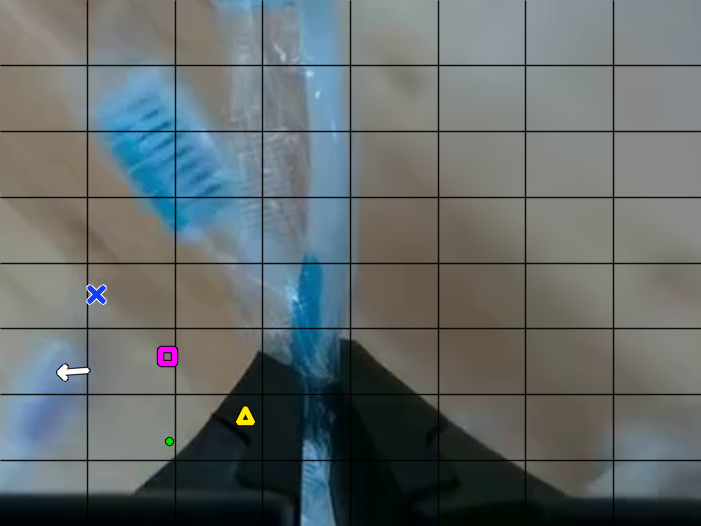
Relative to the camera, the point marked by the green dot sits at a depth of 17.0 cm.
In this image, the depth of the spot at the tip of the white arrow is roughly 17.0 cm.
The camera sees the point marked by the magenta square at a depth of 16.6 cm.
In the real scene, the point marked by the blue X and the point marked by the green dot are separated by 4.5 cm, point to point.
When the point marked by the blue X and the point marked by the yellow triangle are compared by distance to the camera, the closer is the point marked by the yellow triangle.
